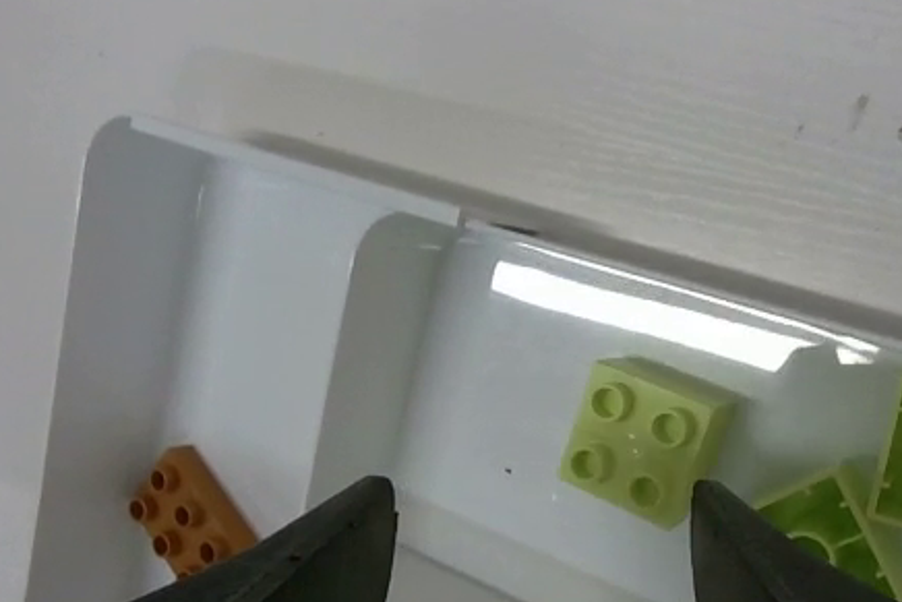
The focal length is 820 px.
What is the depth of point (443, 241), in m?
0.23
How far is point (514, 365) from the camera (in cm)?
22.6
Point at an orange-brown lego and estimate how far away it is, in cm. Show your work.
Location: (195, 528)
Opposite edges: (151, 537), (223, 488)
Span in the image = √((223 - 151)² + (537 - 488)²) = 87 px
Physical span ≈ 3.1 cm
Distance = focal length · physical span / span in the image = 820 · 3.1 / 87 = 29.2 cm
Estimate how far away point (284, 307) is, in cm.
26.2
